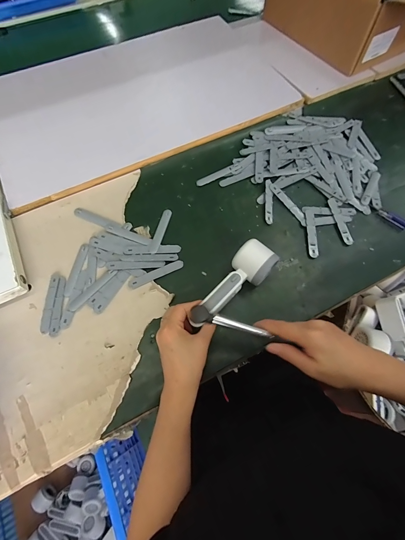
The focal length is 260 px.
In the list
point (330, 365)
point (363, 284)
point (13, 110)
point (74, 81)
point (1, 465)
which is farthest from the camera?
point (74, 81)

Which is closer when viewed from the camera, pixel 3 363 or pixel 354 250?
pixel 3 363

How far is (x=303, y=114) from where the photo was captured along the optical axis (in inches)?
23.40

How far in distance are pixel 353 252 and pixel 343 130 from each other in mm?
297

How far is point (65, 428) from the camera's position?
35.2 cm

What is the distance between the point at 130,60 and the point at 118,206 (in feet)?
1.574

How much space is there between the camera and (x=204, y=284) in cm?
43.5

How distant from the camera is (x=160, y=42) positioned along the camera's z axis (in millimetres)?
699

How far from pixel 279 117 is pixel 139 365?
0.571 meters

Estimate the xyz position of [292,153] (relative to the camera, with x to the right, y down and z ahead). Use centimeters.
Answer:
(18.1, -23.4, 53.3)

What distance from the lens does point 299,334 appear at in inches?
12.06

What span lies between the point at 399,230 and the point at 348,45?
0.445m

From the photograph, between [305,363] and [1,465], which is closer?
[305,363]

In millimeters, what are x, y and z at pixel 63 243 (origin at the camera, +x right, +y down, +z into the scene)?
(-248, -47, 468)

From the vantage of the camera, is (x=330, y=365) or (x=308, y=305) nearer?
(x=330, y=365)

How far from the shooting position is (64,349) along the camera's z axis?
1.291ft

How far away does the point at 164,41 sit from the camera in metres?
0.699

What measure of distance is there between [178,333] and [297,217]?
1.011 feet

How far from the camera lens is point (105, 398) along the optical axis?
0.371 metres

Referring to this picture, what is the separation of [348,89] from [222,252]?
0.523m

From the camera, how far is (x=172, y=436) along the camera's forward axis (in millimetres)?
310

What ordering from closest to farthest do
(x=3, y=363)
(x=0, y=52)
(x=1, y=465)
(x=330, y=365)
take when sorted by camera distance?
1. (x=330, y=365)
2. (x=1, y=465)
3. (x=3, y=363)
4. (x=0, y=52)

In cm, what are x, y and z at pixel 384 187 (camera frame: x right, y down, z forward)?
(35.3, -16.0, 51.0)
